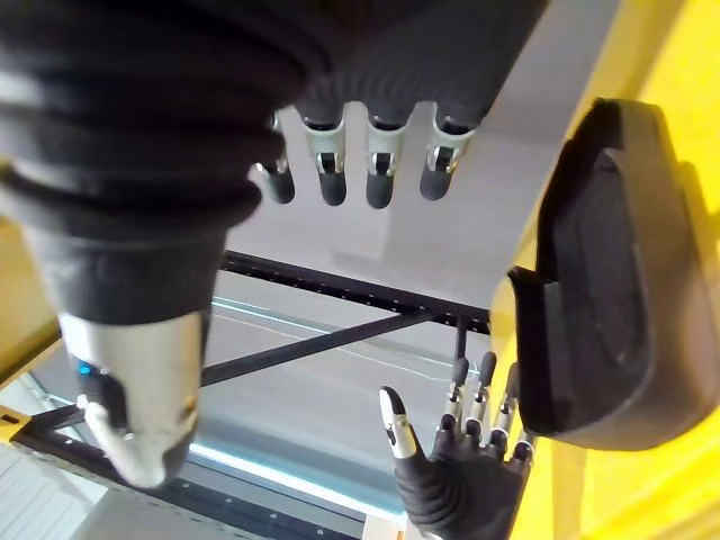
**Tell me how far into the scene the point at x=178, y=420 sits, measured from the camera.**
about 9.5 cm

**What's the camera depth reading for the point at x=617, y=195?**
about 15.4 cm

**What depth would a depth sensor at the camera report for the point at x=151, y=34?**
about 5.7 cm

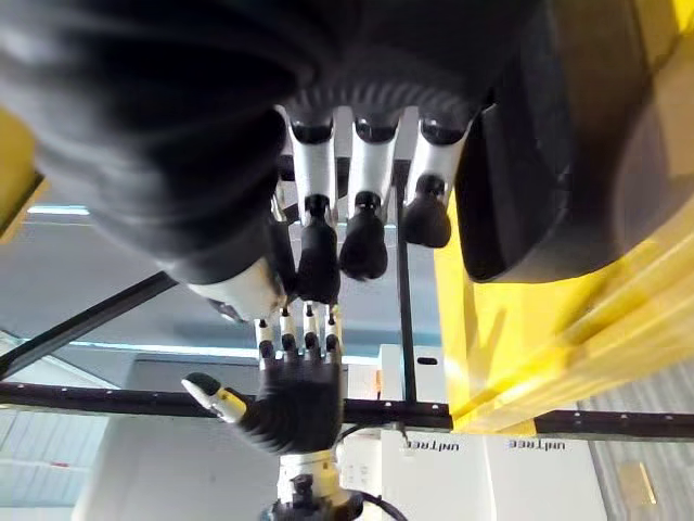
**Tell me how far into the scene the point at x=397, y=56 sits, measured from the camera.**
about 6.4 cm

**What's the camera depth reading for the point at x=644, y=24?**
about 10.9 cm

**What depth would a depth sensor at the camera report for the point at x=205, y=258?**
about 7.0 cm

